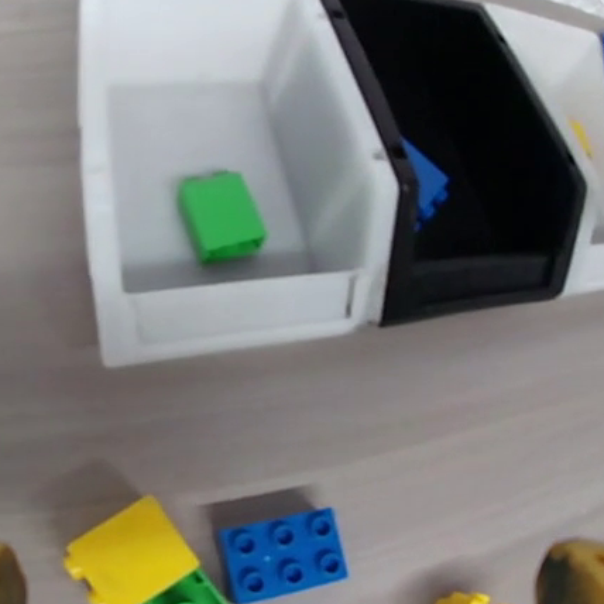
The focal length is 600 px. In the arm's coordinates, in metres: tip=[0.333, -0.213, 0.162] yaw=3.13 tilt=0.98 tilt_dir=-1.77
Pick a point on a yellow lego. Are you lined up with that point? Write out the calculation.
Yellow lego: pixel (133, 556)
Going straight down, the gripper lands at: (180, 584)
Error right in the image ~ -0.019 m
Error up in the image ~ 0.010 m
Image right, in the arm's axes = (cos(yaw), sin(yaw)) = (cos(3.13), sin(3.13)) = (-1.000, 0.012)
Image up, in the arm's axes = (-sin(yaw), cos(yaw)) = (-0.012, -1.000)
Move = error right * image right + error up * image up = -0.019 * (-1.000, 0.012) + 0.010 * (-0.012, -1.000) = (0.019, -0.010) m
New position = tip + move = (0.333, -0.213) + (0.019, -0.010) = (0.352, -0.223) m
Length of the move = sqrt(0.019**2 + (-0.010)**2) = 0.021 m
Lined up (within 0.02 m)? 0.021 >= 0.02, so no
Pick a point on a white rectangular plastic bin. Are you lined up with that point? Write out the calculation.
White rectangular plastic bin: pixel (212, 71)
Going straight down, the gripper lands at: (180, 584)
Error right in the image ~ 0.000 m
Error up in the image ~ 0.265 m
Image right, in the arm's axes = (cos(yaw), sin(yaw)) = (cos(3.13), sin(3.13)) = (-1.000, 0.012)
Image up, in the arm's axes = (-sin(yaw), cos(yaw)) = (-0.012, -1.000)
Move = error right * image right + error up * image up = 0.000 * (-1.000, 0.012) + 0.265 * (-0.012, -1.000) = (-0.003, -0.265) m
New position = tip + move = (0.333, -0.213) + (-0.003, -0.265) = (0.330, -0.478) m
Length of the move = sqrt((-0.003)**2 + (-0.265)**2) = 0.265 m
Lined up (within 0.02 m)? 0.265 >= 0.02, so no
